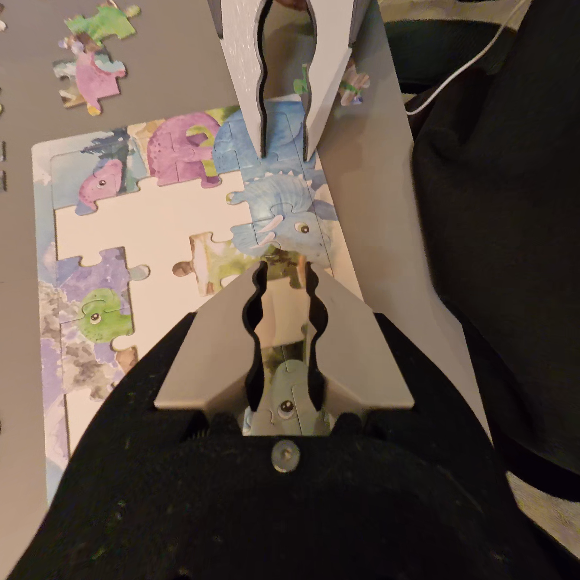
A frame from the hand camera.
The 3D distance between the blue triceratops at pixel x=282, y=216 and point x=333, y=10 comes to 4.3 inches.
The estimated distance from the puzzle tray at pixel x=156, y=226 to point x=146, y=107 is 4.2 inches.
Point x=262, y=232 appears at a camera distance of 7.0 inches.
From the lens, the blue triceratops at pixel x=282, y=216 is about 7.1 inches away.
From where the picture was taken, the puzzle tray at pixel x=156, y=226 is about 7.0 inches away.
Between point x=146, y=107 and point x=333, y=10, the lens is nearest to point x=333, y=10.
